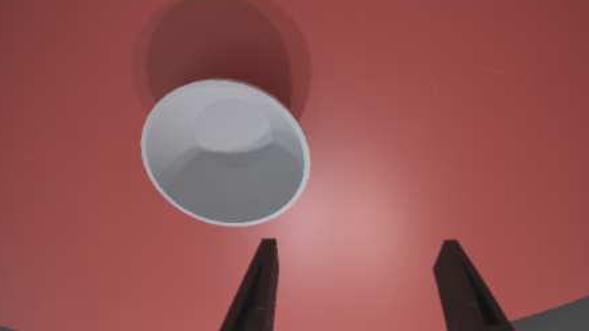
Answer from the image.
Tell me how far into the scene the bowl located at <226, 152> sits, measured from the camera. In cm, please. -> 20.8 cm
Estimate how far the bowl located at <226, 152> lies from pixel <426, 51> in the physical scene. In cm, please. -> 13.6 cm
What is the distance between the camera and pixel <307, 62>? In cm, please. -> 17.7 cm
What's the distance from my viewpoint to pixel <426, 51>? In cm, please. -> 16.9 cm
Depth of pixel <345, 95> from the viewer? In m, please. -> 0.188 m
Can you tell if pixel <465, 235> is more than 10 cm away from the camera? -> yes
